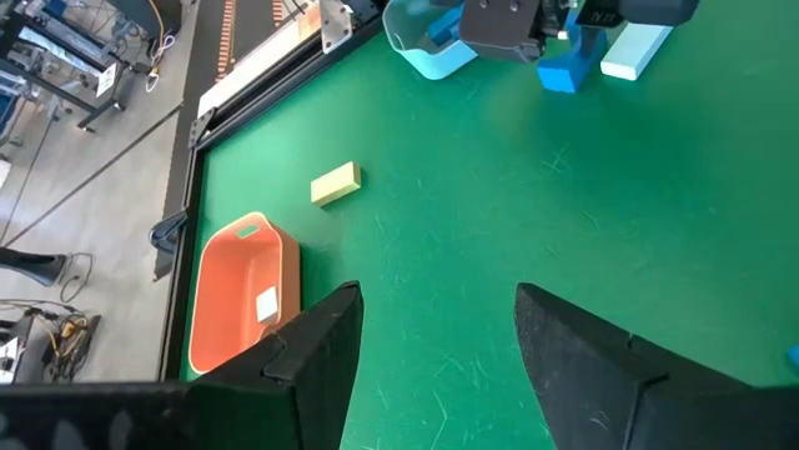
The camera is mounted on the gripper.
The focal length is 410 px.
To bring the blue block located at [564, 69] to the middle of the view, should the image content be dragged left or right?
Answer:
Left
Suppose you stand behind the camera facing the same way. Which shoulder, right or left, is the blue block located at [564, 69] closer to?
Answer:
Right
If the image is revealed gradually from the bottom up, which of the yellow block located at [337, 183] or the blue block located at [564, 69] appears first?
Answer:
The yellow block
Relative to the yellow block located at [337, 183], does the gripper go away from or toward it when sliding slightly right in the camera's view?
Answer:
Away from
